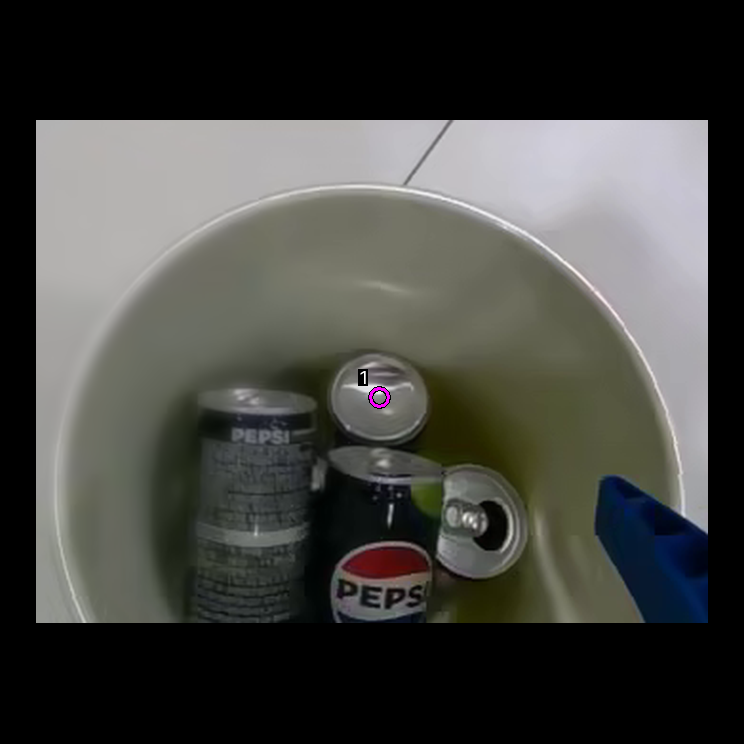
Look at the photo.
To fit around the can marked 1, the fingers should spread 48mm.
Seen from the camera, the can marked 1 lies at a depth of 361mm.
